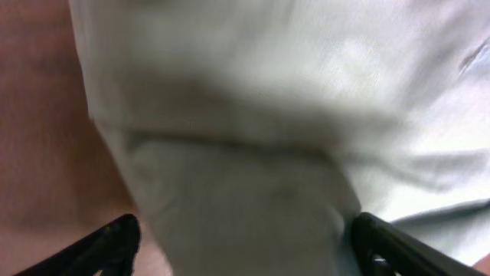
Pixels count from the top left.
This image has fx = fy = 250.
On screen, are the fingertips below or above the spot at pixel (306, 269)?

Above.

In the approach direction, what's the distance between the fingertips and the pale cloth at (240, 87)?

1.8 inches forward.

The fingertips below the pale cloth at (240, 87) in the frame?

Yes.

